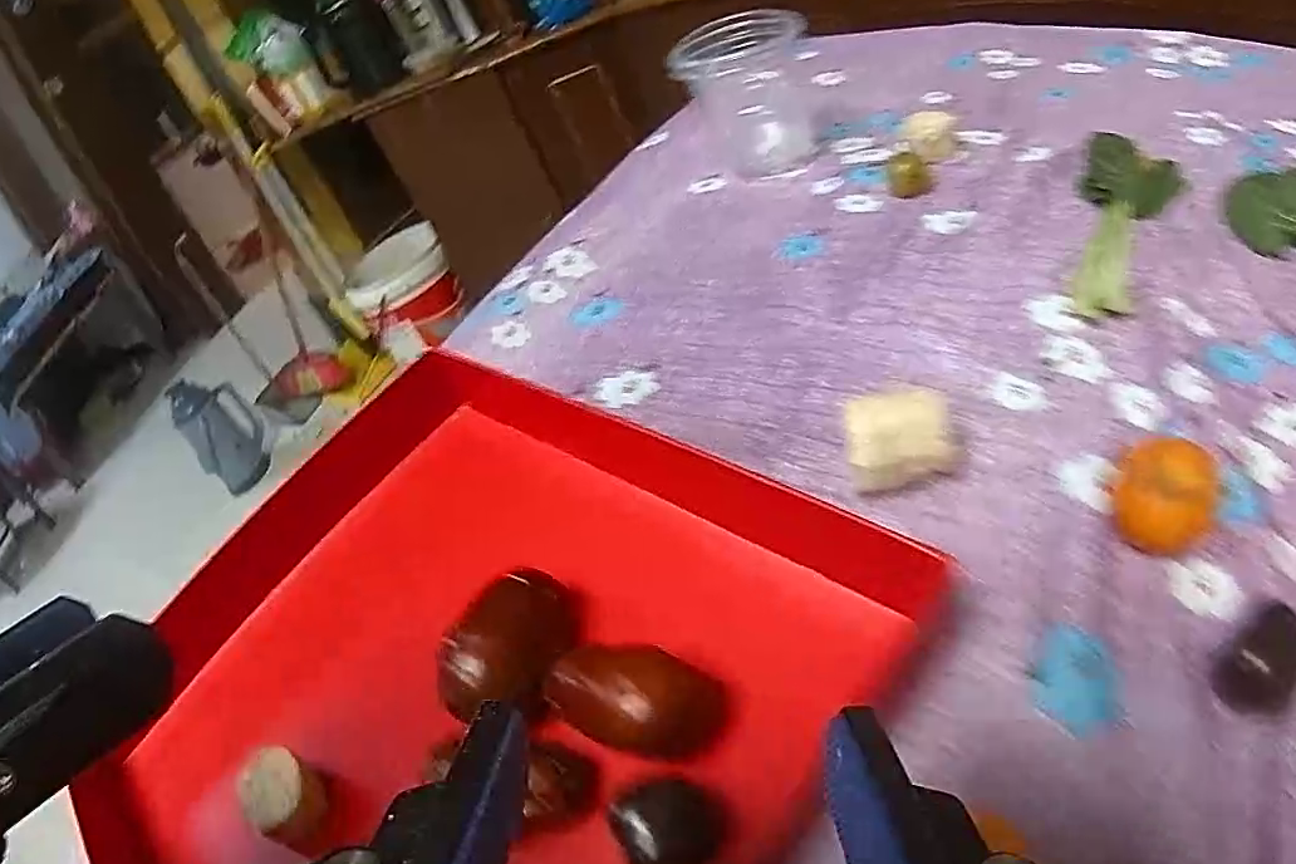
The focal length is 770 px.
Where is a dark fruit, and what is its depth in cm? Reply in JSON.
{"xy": [666, 825], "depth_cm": 16.4}
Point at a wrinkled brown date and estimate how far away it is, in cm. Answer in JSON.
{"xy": [519, 627], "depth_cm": 21.5}
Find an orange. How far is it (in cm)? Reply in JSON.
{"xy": [1168, 479], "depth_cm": 17.2}
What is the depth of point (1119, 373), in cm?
23.1
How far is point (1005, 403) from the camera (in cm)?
24.1
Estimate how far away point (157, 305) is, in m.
3.028
